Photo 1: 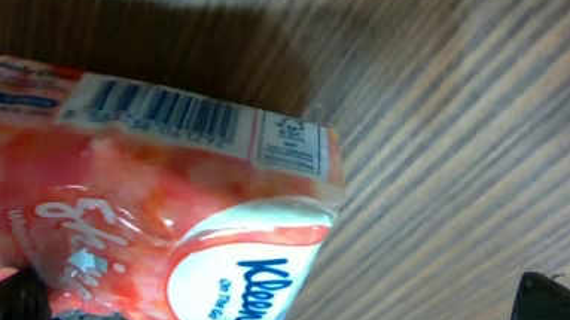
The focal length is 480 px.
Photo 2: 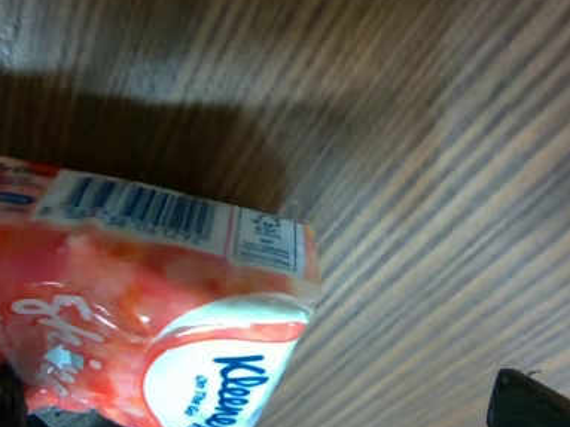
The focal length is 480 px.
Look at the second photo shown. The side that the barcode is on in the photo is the left.
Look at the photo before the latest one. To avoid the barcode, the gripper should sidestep right.
